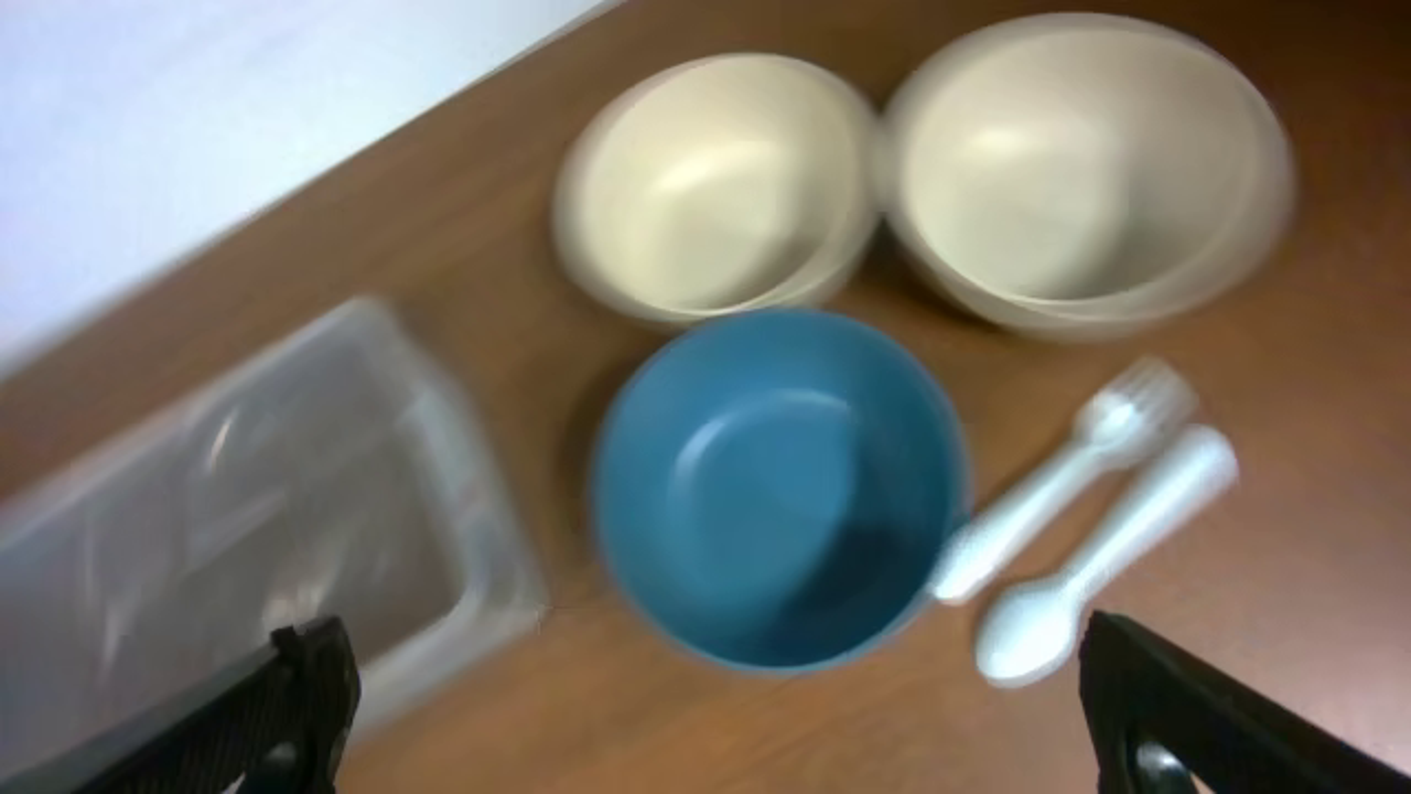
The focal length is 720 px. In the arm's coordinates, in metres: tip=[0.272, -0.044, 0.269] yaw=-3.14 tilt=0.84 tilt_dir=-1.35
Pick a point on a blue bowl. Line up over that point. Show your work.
Blue bowl: pixel (781, 475)
Spot straight below the gripper: (832, 678)
Offset right in the image ≈ -0.021 m
Offset up in the image ≈ 0.101 m
Image right, in the arm's axes = (cos(yaw), sin(yaw)) = (cos(-3.14), sin(-3.14)) = (-1.000, -0.002)
Image up, in the arm's axes = (-sin(yaw), cos(yaw)) = (0.002, -1.000)
Move = offset right × image right + offset up × image up = -0.021 × (-1.000, -0.002) + 0.101 × (0.002, -1.000) = (0.021, -0.101) m
Goal = tip + move = (0.272, -0.044) + (0.021, -0.101) = (0.293, -0.145) m
Distance to move = √(0.021² + (-0.101)²) = 0.103 m
Already lined up (within 0.02 m)? 0.103 ≥ 0.02, so no
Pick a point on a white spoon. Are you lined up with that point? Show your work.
White spoon: pixel (1037, 614)
Spot straight below the gripper: (832, 678)
Offset right in the image ≈ 0.096 m
Offset up in the image ≈ 0.028 m
Image right, in the arm's axes = (cos(yaw), sin(yaw)) = (cos(-3.14), sin(-3.14)) = (-1.000, -0.002)
Image up, in the arm's axes = (-sin(yaw), cos(yaw)) = (0.002, -1.000)
Move = offset right × image right + offset up × image up = 0.096 × (-1.000, -0.002) + 0.028 × (0.002, -1.000) = (-0.096, -0.028) m
Goal = tip + move = (0.272, -0.044) + (-0.096, -0.028) = (0.176, -0.072) m
Distance to move = √((-0.096)² + (-0.028)²) = 0.100 m
Lined up (within 0.02 m)? 0.100 ≥ 0.02, so no
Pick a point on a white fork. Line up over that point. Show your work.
White fork: pixel (1138, 409)
Spot straight below the gripper: (832, 678)
Offset right in the image ≈ 0.158 m
Offset up in the image ≈ 0.126 m
Image right, in the arm's axes = (cos(yaw), sin(yaw)) = (cos(-3.14), sin(-3.14)) = (-1.000, -0.002)
Image up, in the arm's axes = (-sin(yaw), cos(yaw)) = (0.002, -1.000)
Move = offset right × image right + offset up × image up = 0.158 × (-1.000, -0.002) + 0.126 × (0.002, -1.000) = (-0.158, -0.126) m
Goal = tip + move = (0.272, -0.044) + (-0.158, -0.126) = (0.114, -0.170) m
Distance to move = √((-0.158)² + (-0.126)²) = 0.202 m
Already lined up (within 0.02 m)? 0.202 ≥ 0.02, so no
